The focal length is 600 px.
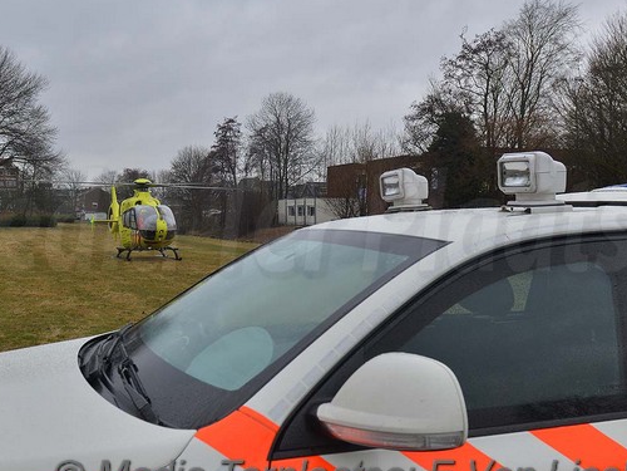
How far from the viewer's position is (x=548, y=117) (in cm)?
3182

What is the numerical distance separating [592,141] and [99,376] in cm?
2517

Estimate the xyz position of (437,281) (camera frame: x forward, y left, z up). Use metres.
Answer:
(1.63, -0.33, -0.12)

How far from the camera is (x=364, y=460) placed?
1409mm

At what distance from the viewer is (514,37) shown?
123 feet

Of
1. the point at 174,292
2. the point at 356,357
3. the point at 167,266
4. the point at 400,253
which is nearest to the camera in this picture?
the point at 356,357

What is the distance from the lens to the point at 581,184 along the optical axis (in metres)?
23.9

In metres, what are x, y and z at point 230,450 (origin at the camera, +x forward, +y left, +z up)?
(1.40, 0.19, -0.50)

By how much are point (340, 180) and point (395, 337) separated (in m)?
31.2

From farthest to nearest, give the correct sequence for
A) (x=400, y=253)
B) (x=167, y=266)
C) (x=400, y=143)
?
1. (x=400, y=143)
2. (x=167, y=266)
3. (x=400, y=253)

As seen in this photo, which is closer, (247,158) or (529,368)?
(529,368)

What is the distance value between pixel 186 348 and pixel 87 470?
64cm

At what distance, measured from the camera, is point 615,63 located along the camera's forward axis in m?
22.1

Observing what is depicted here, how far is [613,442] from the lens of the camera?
5.37 feet

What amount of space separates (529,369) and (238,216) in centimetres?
4424

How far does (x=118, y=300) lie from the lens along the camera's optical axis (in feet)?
44.6

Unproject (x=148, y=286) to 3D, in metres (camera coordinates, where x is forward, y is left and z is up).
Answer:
(16.12, 4.43, -1.38)

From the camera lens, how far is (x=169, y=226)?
22.8 metres

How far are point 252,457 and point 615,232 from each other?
4.20ft

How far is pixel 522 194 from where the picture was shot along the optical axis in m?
2.11

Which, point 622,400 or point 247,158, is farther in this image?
point 247,158

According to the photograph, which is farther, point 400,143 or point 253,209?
point 253,209

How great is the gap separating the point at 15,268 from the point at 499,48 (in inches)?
1211
